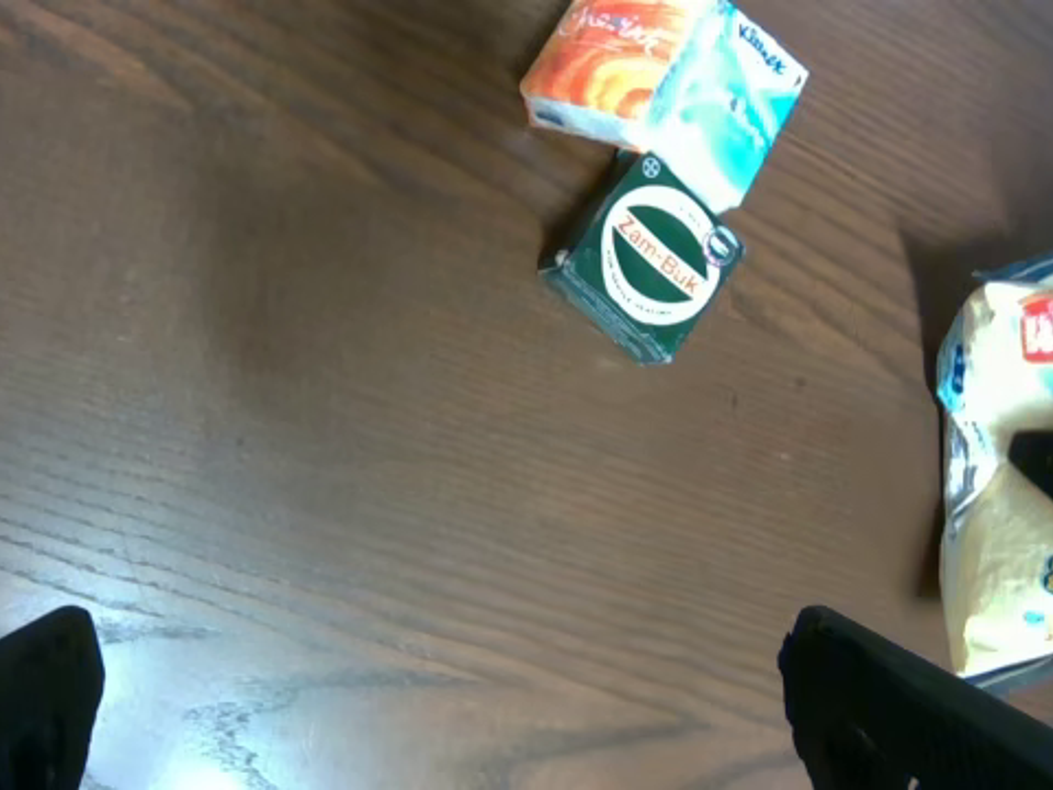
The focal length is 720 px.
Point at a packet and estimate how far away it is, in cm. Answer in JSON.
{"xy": [1036, 347], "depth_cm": 32.6}
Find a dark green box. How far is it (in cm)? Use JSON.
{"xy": [641, 266], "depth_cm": 28.5}
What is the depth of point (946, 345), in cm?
34.4
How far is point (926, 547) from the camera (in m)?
0.36
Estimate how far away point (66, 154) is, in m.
0.25
